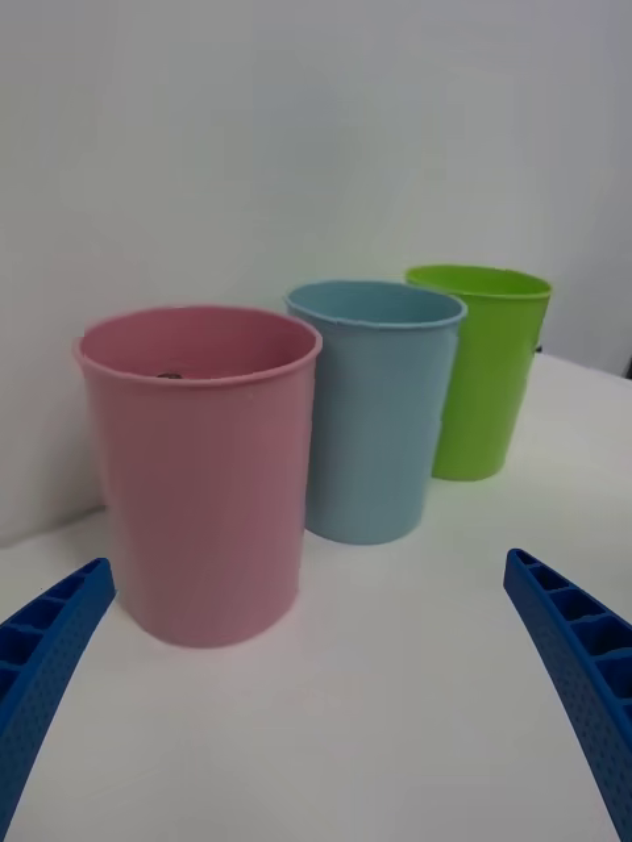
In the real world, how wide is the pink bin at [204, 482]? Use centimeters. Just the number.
14.4
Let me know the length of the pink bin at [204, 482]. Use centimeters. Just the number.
27.0
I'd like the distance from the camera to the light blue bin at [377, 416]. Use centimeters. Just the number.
44.3
